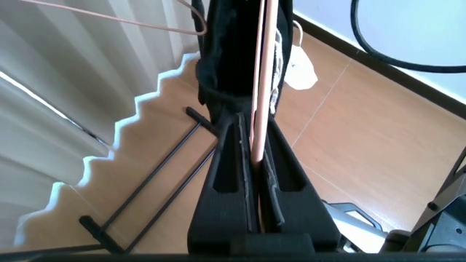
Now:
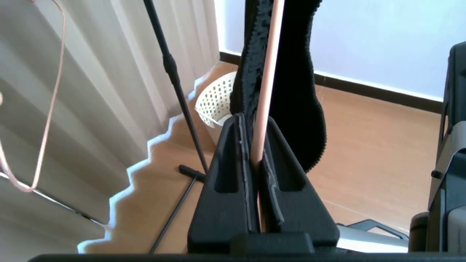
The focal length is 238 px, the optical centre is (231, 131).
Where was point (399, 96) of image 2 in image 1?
[429, 89]
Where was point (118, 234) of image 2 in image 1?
[120, 156]
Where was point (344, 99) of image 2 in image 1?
[370, 78]
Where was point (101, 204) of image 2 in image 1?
[107, 127]
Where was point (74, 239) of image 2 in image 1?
[80, 152]
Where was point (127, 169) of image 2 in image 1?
[135, 98]
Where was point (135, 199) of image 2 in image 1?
[140, 129]
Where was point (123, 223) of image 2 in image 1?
[126, 148]
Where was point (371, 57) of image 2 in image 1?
[418, 39]
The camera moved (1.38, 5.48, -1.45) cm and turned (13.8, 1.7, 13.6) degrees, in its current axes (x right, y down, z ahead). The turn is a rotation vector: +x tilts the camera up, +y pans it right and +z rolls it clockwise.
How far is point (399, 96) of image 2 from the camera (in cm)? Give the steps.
In image 1: (429, 89)
Lens distortion: small
Corrected for the turn = (429, 89) rotated by (-13.8, -1.7, -13.6) degrees = (403, 105)
Shift in y = 105 − 96 = 9 px, too small to triangulate
Depth ≈ 150.5 cm
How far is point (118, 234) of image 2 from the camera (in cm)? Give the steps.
In image 1: (120, 156)
Lens distortion: small
Corrected for the turn = (120, 156) rotated by (-13.8, -1.7, -13.6) degrees = (120, 246)
Shift in y = 246 − 234 = 12 px
Pixels from centre = 246 − 131 = 115 px
Depth = (focal length × move down − pixels from centre × move ahead) / shift = (238 × 5.48 − 115 × (-1.45)) / 12 = (1304.24 − (-166.75)) / 12 = 1470.99 / 12 = 122.6 cm
